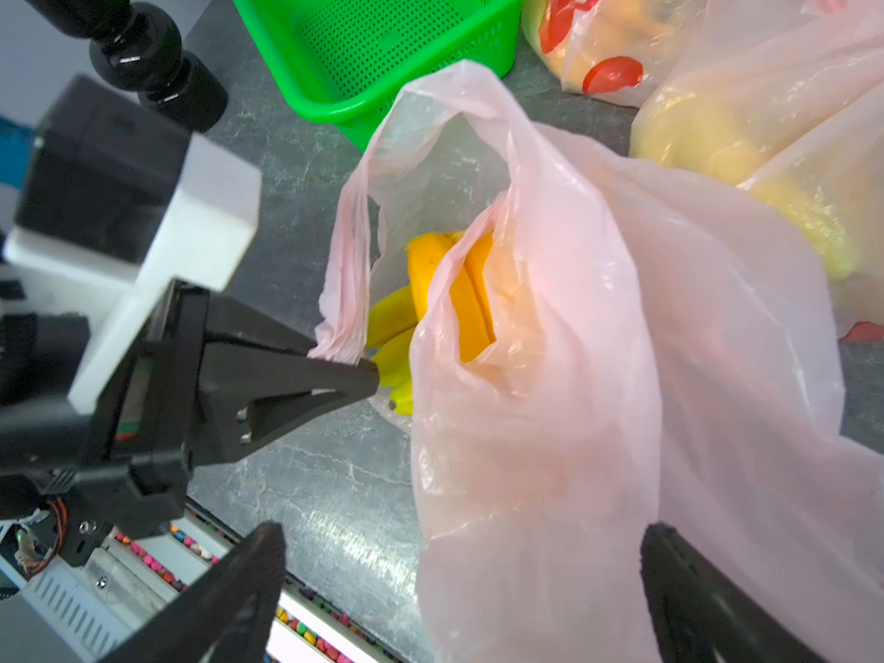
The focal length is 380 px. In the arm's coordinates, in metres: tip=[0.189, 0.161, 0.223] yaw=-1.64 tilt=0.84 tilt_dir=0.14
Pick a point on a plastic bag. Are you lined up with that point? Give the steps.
Plastic bag: pixel (825, 109)
Where the gripper would land if lowered straight down: (523, 506)
Gap right in the image ≈ 0.178 m
Gap up in the image ≈ 0.190 m
Image right, in the arm's axes = (cos(yaw), sin(yaw)) = (cos(-1.64), sin(-1.64)) = (-0.069, -0.998)
Image up, in the arm's axes = (-sin(yaw), cos(yaw)) = (0.998, -0.069)
Move = gap right · image right + gap up · image up = 0.178 · (-0.069, -0.998) + 0.190 · (0.998, -0.069) = (0.177, -0.191) m
Target = tip + move = (0.189, 0.161) + (0.177, -0.191) = (0.366, -0.030) m
Distance to move = √(0.177² + (-0.191)²) = 0.260 m
Lined up (within 0.02 m)? 0.260 ≥ 0.02, so no
